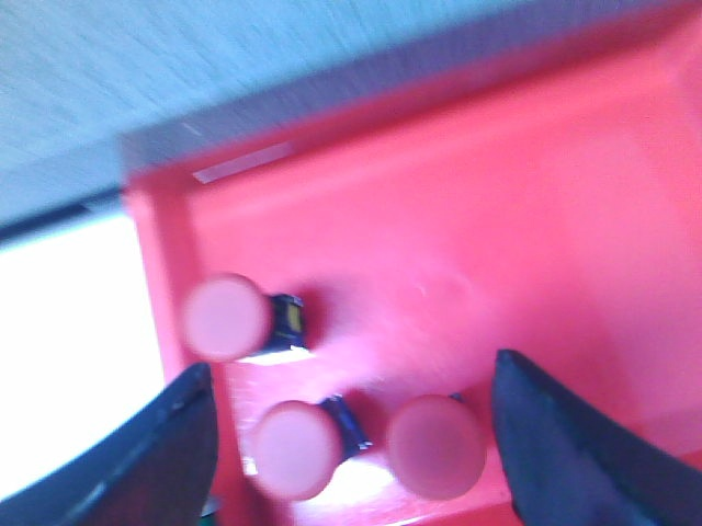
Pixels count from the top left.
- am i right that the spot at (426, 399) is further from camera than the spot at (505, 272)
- no
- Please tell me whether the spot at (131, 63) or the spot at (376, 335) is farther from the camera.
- the spot at (376, 335)
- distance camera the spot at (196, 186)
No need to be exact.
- 31 centimetres
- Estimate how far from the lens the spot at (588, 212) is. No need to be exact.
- 29 centimetres
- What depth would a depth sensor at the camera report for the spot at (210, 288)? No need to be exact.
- 23 centimetres
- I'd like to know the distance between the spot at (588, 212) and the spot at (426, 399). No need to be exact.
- 15 centimetres
